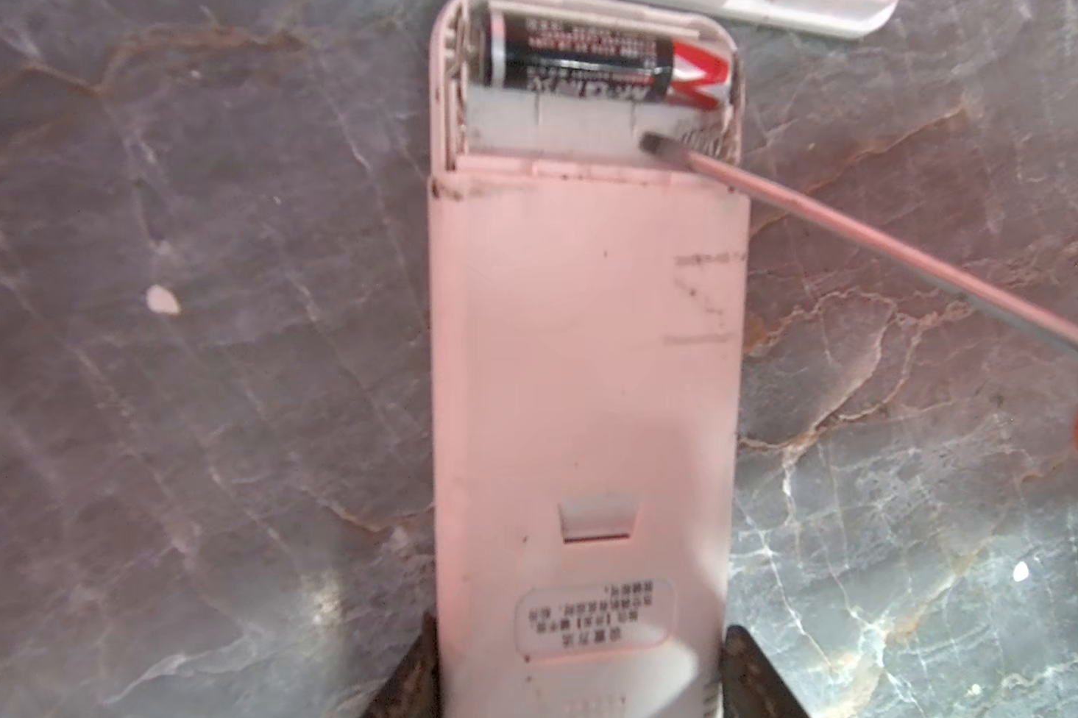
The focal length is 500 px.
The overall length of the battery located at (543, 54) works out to 1.7 in.
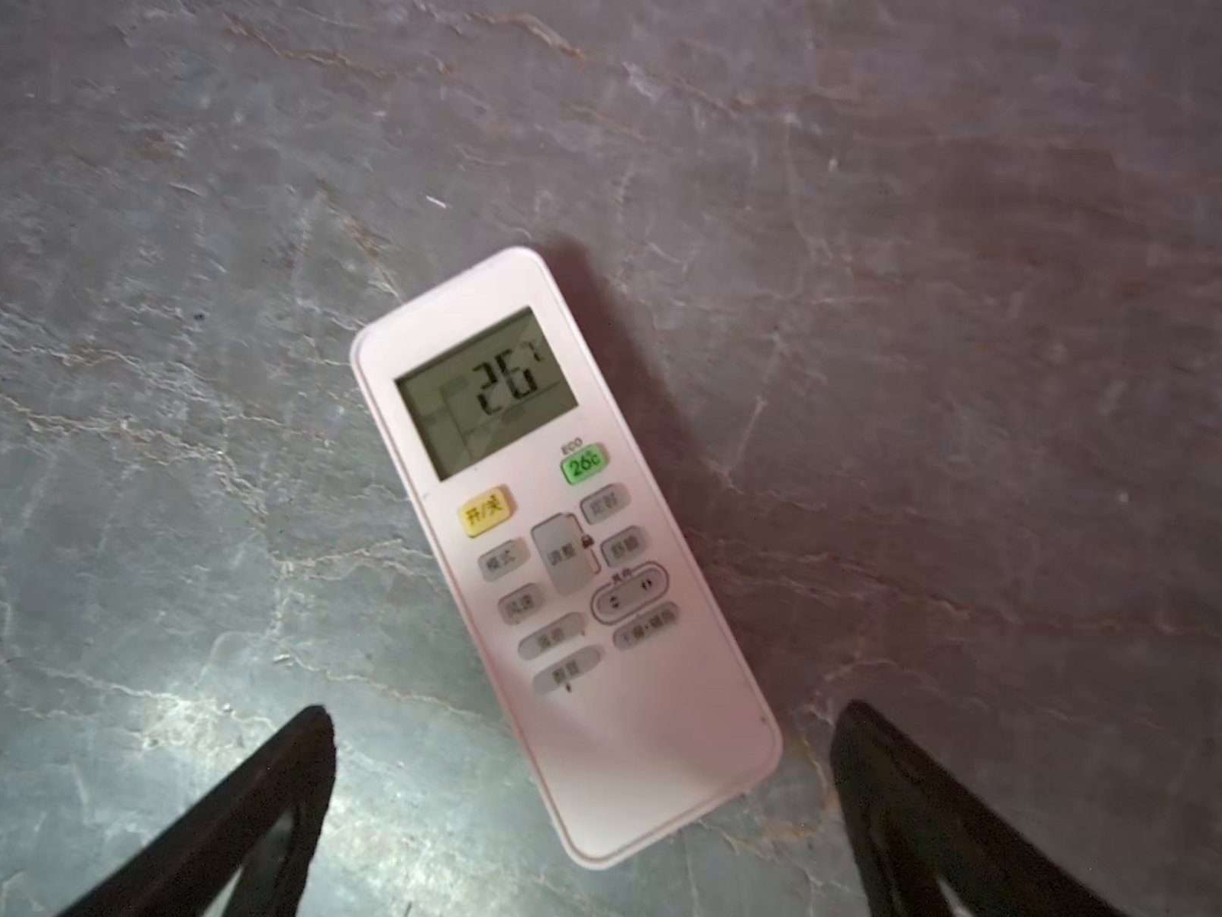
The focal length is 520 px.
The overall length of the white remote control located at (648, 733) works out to 5.2 in.
